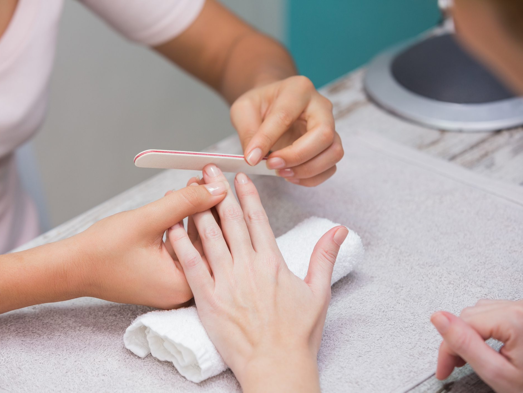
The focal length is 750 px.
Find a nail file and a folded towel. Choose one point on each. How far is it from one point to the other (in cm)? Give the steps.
Nail file: pixel (199, 161), depth ≈ 78.3 cm
Folded towel: pixel (188, 326), depth ≈ 70.1 cm
Offset in the image plane ≈ 15.8 cm
Depth offset = 78.3 - 70.1 = 8.2 cm
Straight-line distance = sqrt(offset in the image plane^2 + depth offset^2) = sqrt(15.8^2 + 8.2^2) = 17.8 cm
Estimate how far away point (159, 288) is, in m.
0.732
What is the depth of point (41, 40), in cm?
98.5
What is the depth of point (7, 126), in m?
0.952
